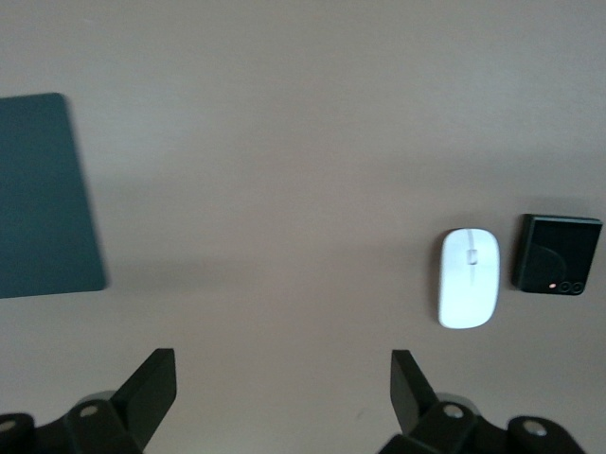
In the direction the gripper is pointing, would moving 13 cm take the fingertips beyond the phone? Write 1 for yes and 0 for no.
0
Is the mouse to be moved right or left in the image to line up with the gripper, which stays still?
Left.
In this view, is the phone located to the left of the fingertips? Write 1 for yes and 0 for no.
0
